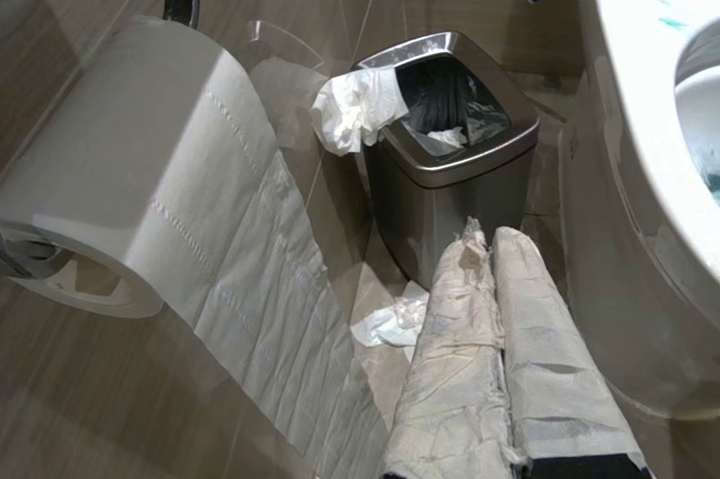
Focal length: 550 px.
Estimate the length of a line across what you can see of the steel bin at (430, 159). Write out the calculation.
Physical size: about 21.8 cm
Edges: (366, 167), (536, 146)
Apparent size = sqrt((536 - 366)^2 + (167 - 146)^2) = 171 px
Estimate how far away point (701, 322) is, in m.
0.43
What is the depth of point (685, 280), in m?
0.42
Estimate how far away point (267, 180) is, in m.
0.27
